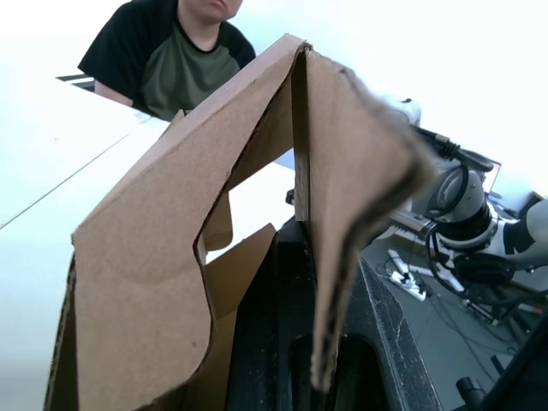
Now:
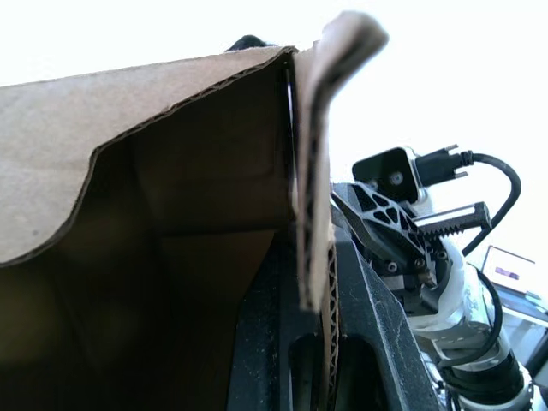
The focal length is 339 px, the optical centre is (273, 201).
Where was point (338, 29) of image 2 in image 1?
moved
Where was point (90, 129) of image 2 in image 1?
moved
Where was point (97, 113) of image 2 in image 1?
moved
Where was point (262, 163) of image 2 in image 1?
moved
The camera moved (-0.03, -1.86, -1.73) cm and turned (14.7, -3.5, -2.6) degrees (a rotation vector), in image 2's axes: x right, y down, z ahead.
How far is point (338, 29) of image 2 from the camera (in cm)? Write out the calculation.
Same point in image 1: it moved, so can't triangulate
Estimated depth ≈ 5.8 cm
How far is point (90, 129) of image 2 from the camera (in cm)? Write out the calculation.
Same point in image 1: it moved, so can't triangulate
Estimated depth ≈ 5.7 cm
